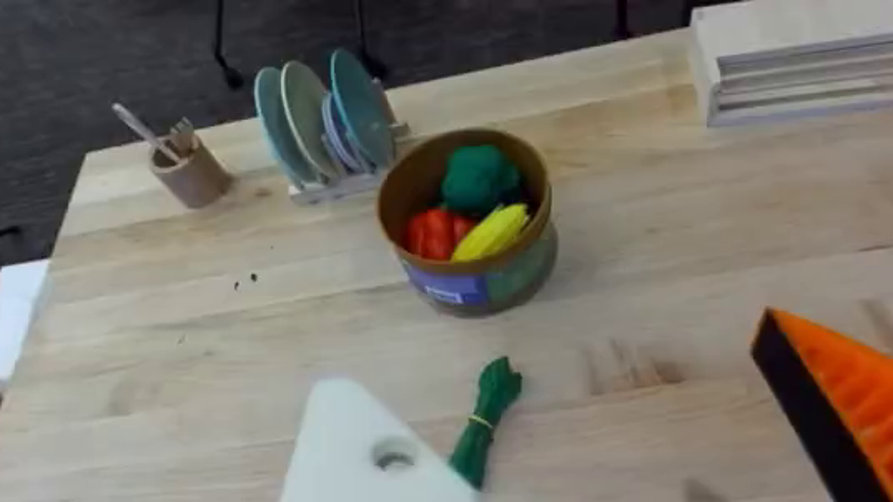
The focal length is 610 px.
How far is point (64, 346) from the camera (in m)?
0.60
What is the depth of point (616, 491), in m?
0.44
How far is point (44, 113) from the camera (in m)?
2.36
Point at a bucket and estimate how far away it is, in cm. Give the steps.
Location: (474, 288)
Endpoints: (452, 131), (483, 315)
Size in the image = √((483 - 452)² + (315 - 131)²) = 187 px
True size ≈ 15.7 cm
Distance = focal length × true size / size in the image = 610 × 15.7 / 187 = 51.2 cm
